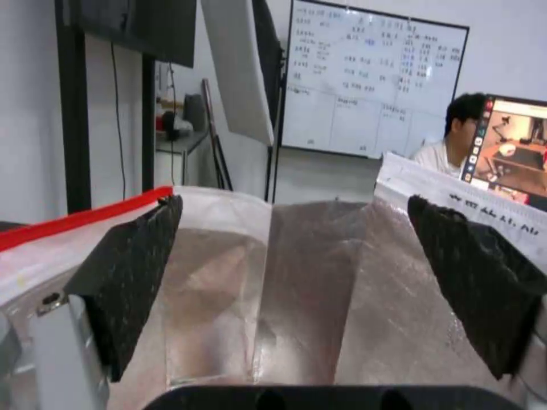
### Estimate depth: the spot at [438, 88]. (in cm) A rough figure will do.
252 centimetres, roughly.

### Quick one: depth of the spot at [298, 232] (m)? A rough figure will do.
Its depth is about 0.26 metres.

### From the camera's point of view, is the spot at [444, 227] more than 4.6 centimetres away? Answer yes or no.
yes

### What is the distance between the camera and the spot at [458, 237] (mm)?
That's 98 millimetres.

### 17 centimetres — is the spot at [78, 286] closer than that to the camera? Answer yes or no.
yes

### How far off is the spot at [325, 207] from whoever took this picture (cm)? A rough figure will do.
Close to 27 centimetres.

